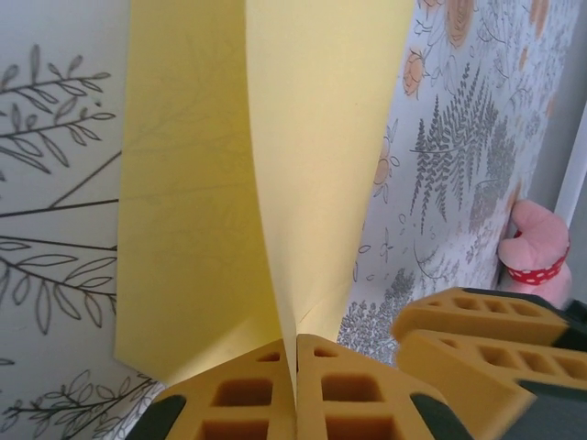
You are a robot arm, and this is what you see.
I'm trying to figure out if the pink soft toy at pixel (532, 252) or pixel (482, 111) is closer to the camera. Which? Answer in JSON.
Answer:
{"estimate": "pixel (482, 111)"}
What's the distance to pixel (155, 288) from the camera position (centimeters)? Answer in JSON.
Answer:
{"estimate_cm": 8.0}
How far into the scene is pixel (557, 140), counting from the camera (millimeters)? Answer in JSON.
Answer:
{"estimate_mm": 580}
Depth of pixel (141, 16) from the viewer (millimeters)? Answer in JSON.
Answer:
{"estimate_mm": 64}
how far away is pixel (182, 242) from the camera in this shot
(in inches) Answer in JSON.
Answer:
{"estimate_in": 3.2}
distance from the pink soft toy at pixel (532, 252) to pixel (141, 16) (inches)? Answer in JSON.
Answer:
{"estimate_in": 19.1}
